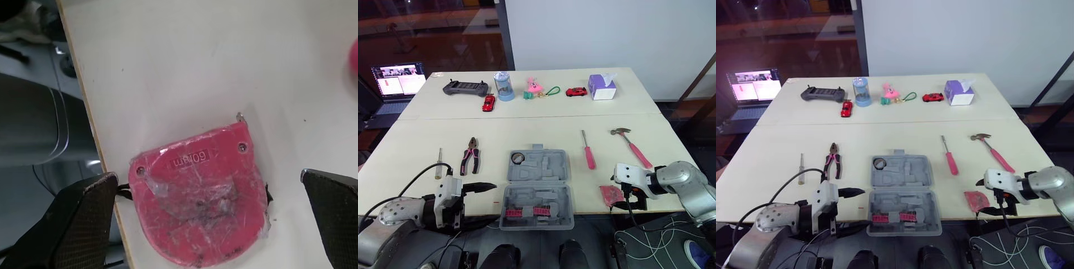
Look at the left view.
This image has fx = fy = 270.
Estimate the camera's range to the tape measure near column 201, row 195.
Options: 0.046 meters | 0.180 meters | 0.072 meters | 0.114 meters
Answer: 0.114 meters
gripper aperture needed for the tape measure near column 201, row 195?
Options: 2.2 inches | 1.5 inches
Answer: 2.2 inches
